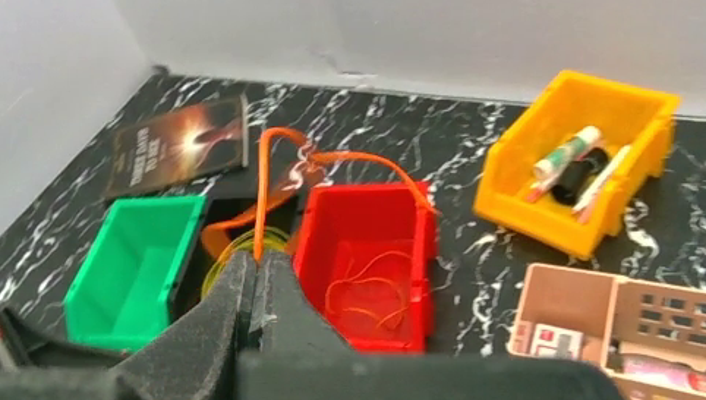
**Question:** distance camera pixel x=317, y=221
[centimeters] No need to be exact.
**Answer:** approximately 63 centimeters

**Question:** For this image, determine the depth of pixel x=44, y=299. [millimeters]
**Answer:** approximately 750 millimeters

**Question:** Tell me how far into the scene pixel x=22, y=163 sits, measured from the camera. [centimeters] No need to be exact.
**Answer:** approximately 91 centimeters

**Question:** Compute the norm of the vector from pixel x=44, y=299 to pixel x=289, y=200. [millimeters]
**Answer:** approximately 341 millimeters

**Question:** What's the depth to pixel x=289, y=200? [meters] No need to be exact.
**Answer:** approximately 0.68 meters

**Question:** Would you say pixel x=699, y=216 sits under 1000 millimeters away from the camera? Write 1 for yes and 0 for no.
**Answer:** 1

